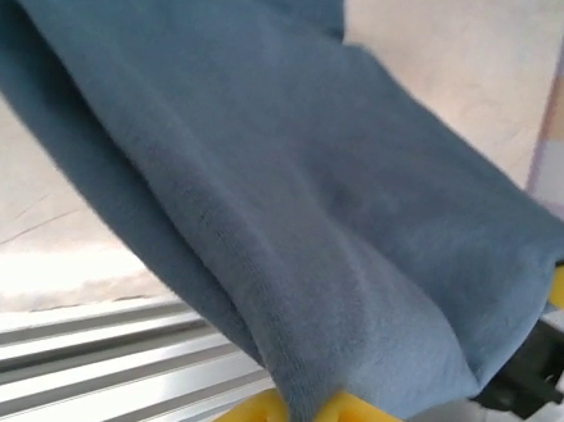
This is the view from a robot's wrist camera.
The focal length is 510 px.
Give the depth of the spot at (276, 355) relative to the camera.
A: 3.5 inches
B: 8.4 inches
C: 2.2 inches
D: 5.4 inches
Answer: A
Along the viewing direction, how far away is the spot at (63, 185)?
A: 6.1 inches
B: 9.5 inches
Answer: B
What distance is the spot at (513, 316) from the camera at?
A: 7.5 inches
B: 3.9 inches
Answer: A
Say the depth of the spot at (314, 18).
A: 12.2 inches
B: 24.2 inches
C: 17.2 inches
D: 8.7 inches
Answer: A
is the spot at (464, 117) closer than 9.2 inches to the camera
A: No
B: Yes
Answer: A
What's the range from the camera to the spot at (504, 116)?
A: 7.9 inches
B: 22.2 inches
C: 13.2 inches
Answer: B
For this image, determine the depth of the spot at (118, 266).
A: 20.0 inches
B: 37.2 inches
C: 10.7 inches
Answer: C
